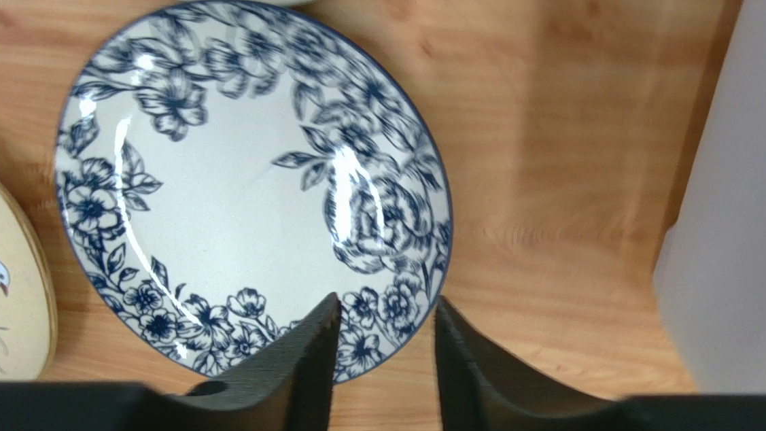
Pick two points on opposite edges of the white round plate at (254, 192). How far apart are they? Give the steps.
Real span ≈ 21.1 cm
Edge pixels: (55, 180), (448, 199)
Span in pixels = sqrt((448 - 55)^2 + (199 - 180)^2) = 393 px
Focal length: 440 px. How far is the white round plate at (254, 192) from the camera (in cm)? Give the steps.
Depth = focal length * real span / span in pixels = 440 * 21.1 / 393 = 23.6 cm
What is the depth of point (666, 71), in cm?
20.6
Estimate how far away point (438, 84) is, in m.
0.220
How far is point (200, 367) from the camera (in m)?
0.277
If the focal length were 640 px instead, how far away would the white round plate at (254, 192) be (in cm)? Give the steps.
Depth = focal length * real span / span in pixels = 640 * 21.1 / 393 = 34.4 cm
